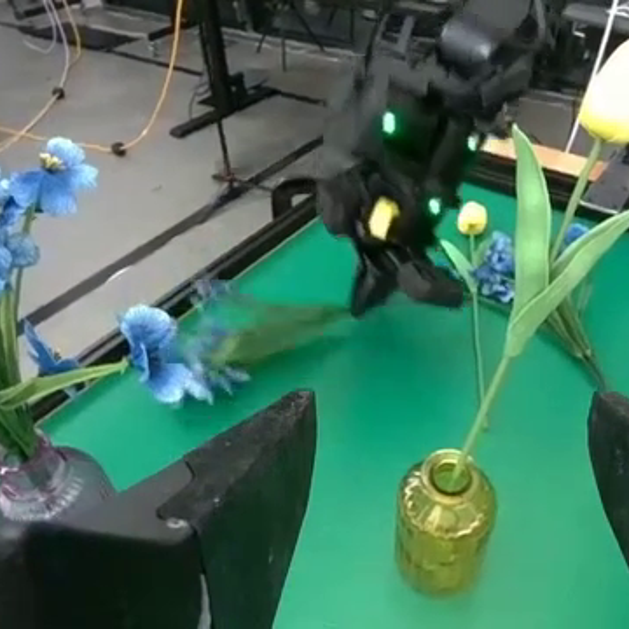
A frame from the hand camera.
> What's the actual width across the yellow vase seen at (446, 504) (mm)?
57
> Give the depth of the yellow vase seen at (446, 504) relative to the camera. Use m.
0.326
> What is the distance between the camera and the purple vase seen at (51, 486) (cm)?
31.3
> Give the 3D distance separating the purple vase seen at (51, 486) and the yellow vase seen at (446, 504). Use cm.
22.3
